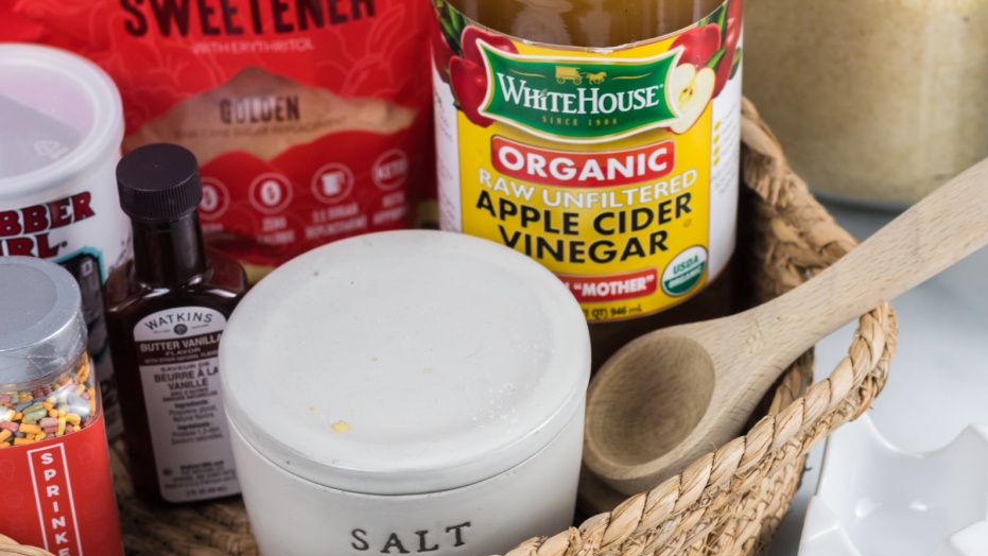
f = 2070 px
### To pick up the jar lid at 403,363, how wide is it across?
A) 2.0 in
B) 5.5 in
C) 2.8 in
D) 3.9 in
D

### How wide does the black bottle cap measure?
A) 0.9 in
B) 0.4 in
A

### Tell me the distance between the camera and the wooden measuring spoon.
A) 107.5 in
B) 65.0 in
C) 23.8 in
D) 39.4 in
C

